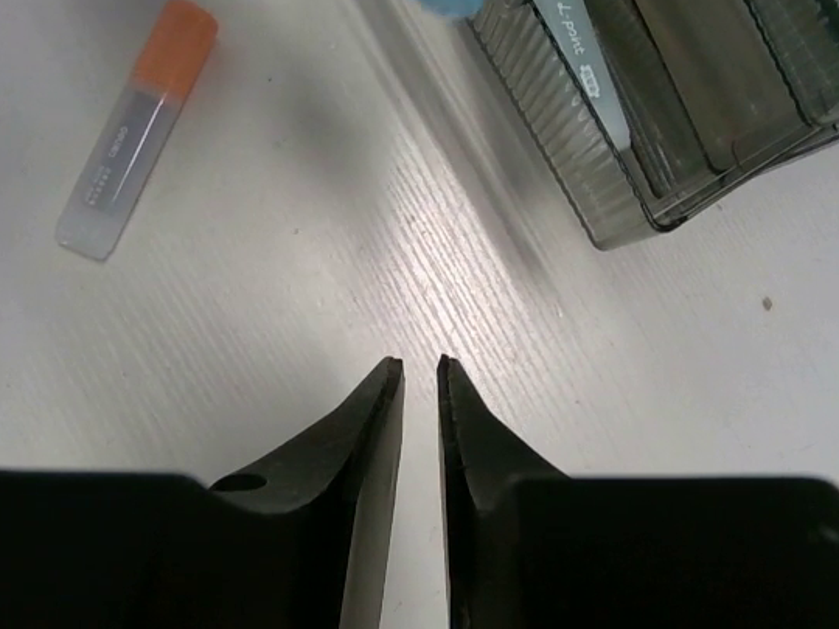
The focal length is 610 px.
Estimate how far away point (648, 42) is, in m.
0.310
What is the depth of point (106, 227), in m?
0.262
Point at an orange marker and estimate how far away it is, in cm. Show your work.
Pixel: (109, 187)
Edges: (78, 251), (197, 6)
Apparent span = √((197 - 78)² + (251 - 6)²) = 272 px
Physical span ≈ 11.8 cm
Depth = focal length × physical span / apparent span = 610 × 11.8 / 272 = 26.5 cm
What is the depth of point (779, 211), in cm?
31.6
